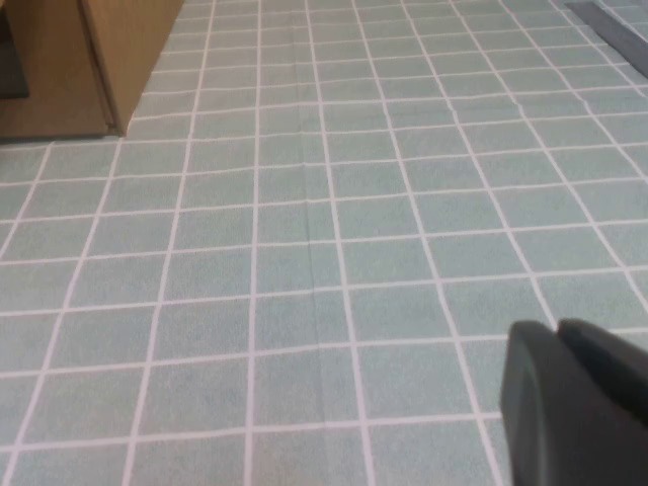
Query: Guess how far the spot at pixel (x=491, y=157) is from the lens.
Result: approx. 41.1 centimeters
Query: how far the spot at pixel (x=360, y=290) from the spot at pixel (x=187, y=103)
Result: approx. 24.9 centimeters
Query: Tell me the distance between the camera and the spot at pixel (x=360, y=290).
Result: approx. 31.7 centimeters
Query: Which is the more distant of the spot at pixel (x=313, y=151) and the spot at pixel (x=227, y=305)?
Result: the spot at pixel (x=313, y=151)
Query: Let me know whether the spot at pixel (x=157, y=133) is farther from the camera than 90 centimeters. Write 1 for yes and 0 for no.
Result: 0
